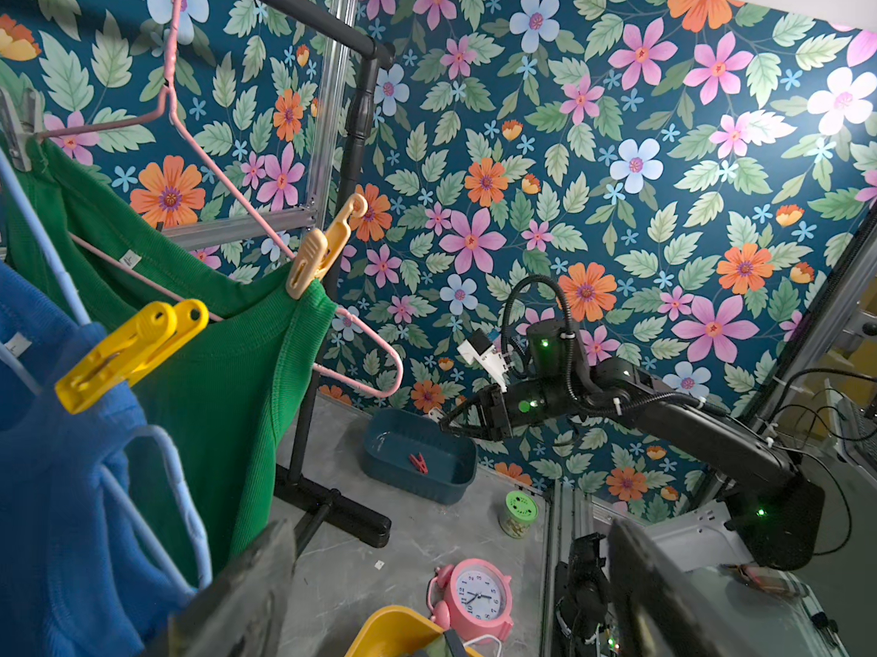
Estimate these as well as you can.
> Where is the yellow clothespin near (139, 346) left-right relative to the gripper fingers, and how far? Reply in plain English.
Compared with the fingertips, the yellow clothespin near (139, 346) sits off to the side by 114 millimeters to the left.
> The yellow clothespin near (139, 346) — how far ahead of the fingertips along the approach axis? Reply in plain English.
Along where the gripper points, the separation between its tips and the yellow clothespin near (139, 346) is 62 millimeters.
